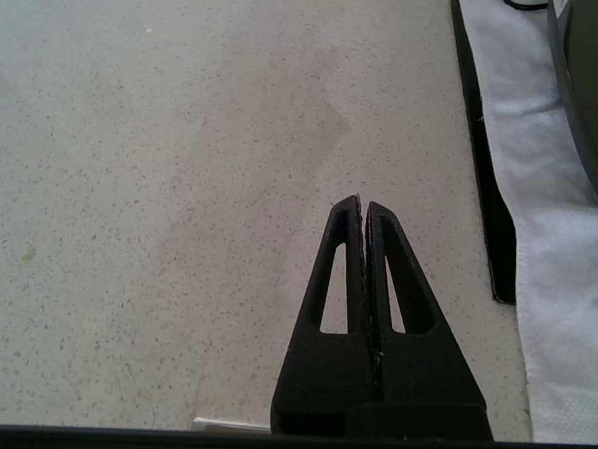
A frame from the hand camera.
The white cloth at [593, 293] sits 302 millimetres from the camera.
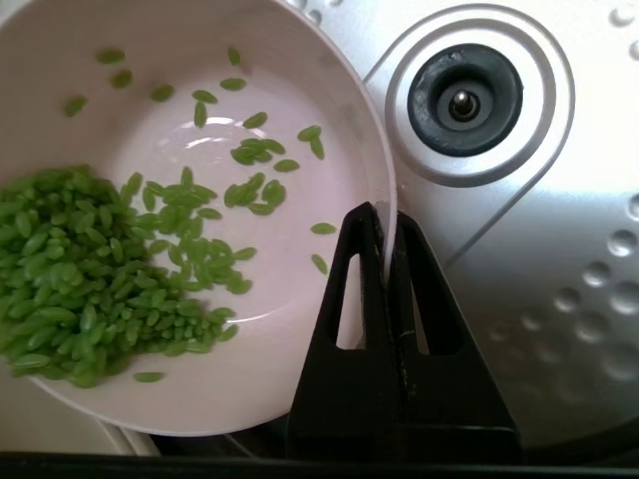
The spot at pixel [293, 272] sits 175 millimetres from the camera.
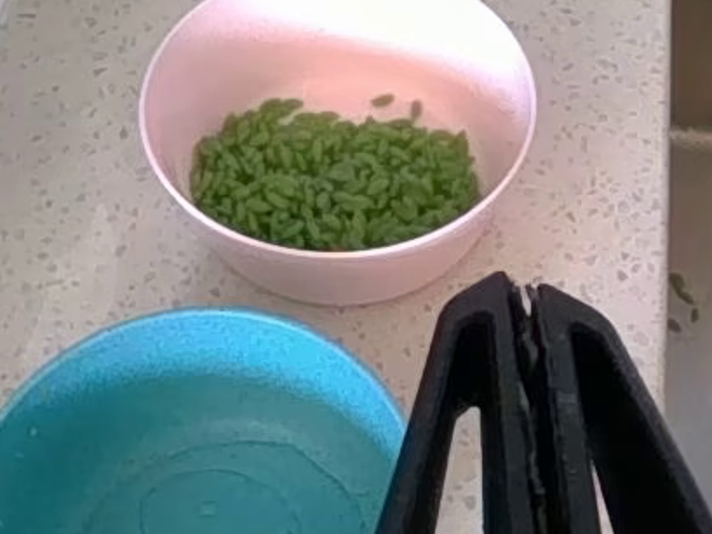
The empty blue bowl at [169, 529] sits 310 millimetres from the camera.
